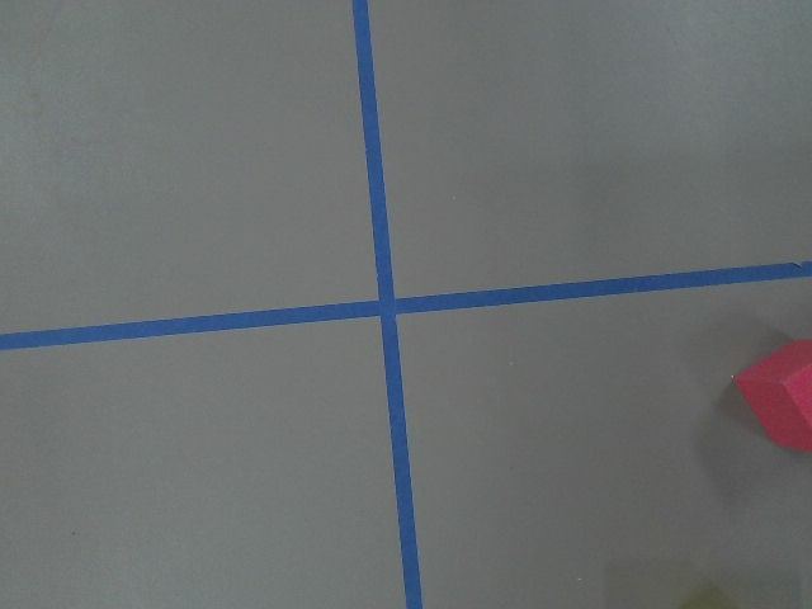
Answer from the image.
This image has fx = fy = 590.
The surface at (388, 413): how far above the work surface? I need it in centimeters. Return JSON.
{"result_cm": 0.0}

